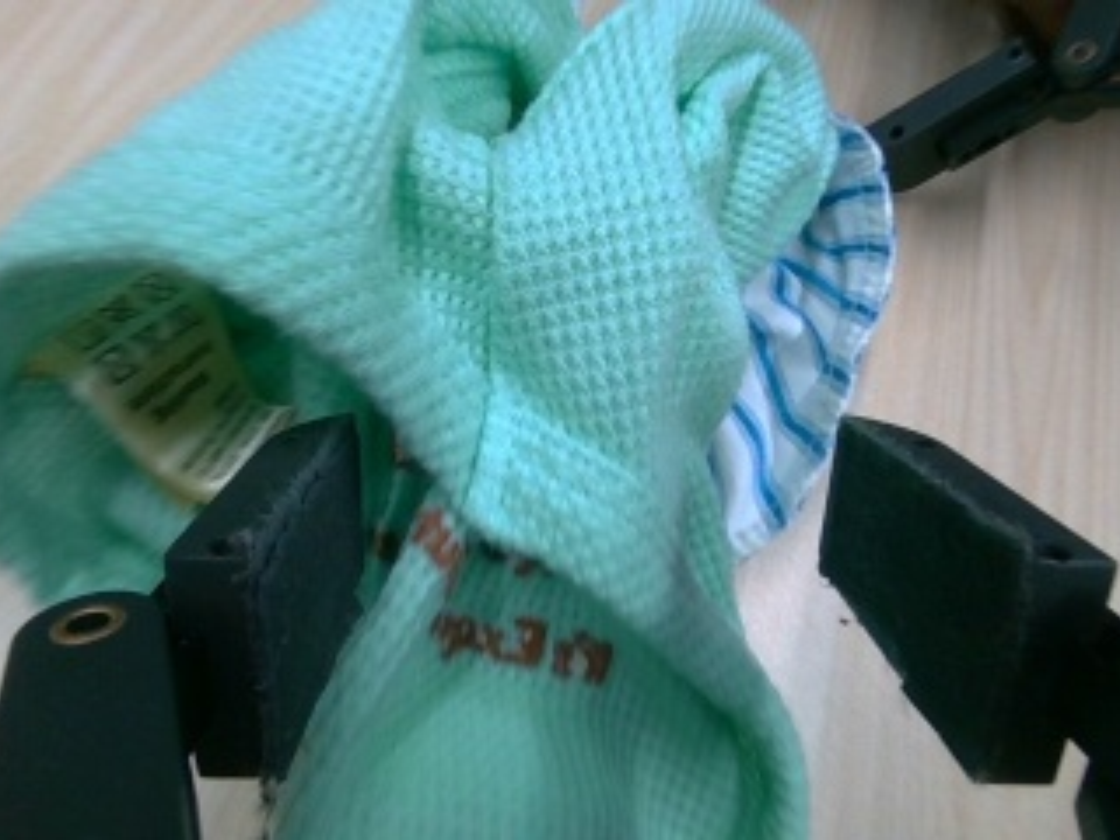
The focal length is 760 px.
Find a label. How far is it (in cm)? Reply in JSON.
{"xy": [166, 376], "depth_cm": 10.7}
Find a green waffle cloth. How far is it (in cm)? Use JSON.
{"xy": [558, 316], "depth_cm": 9.7}
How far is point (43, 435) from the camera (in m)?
0.100
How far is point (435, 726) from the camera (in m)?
0.109
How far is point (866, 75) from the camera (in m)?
0.220
